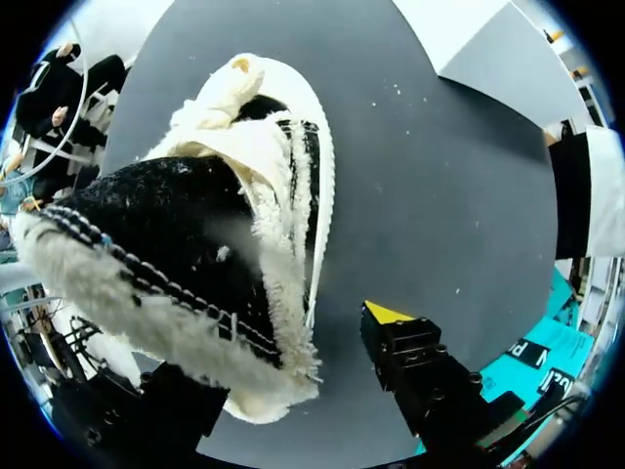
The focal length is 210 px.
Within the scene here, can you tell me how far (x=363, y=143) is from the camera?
14.4 centimetres

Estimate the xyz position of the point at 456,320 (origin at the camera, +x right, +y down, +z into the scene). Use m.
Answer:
(0.144, 0.089, 0.154)

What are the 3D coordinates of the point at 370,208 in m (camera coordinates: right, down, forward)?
(0.043, -0.017, 0.146)

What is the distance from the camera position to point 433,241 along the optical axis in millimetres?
149

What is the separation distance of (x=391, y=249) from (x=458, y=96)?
0.621 ft

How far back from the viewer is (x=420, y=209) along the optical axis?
148 mm

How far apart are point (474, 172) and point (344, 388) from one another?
0.242m

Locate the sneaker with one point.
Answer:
(187, 253)

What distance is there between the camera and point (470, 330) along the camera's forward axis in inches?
6.13

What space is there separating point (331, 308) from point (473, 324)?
166 mm

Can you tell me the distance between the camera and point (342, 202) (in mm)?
145

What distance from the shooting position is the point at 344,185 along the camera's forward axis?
0.476ft

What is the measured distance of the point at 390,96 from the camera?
0.470 ft

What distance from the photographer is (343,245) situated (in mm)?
147
